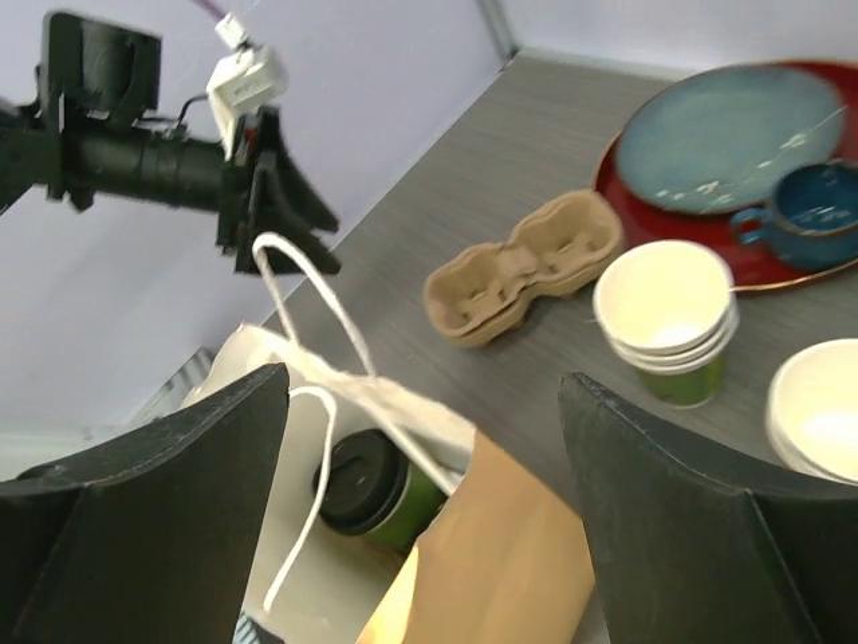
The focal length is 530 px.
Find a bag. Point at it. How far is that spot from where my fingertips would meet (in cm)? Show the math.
Where the fingertips would meet: pixel (421, 384), depth ≈ 14.9 cm
Bag: pixel (499, 573), depth ≈ 25.9 cm
Ahead = object depth − fingertip depth = 25.9 − 14.9 = 11.0 cm
Right of the fingertips ≈ 3.7 cm
Down from the fingertips ≈ 10.7 cm
Straight-line distance = √(ahead² + right² + down²) = √(11.0² + 3.7² + 10.7²) = 15.8 cm
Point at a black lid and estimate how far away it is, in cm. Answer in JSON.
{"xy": [353, 515], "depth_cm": 36.5}
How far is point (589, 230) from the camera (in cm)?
56.1
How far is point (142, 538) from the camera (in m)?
0.076
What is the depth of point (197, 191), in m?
0.386
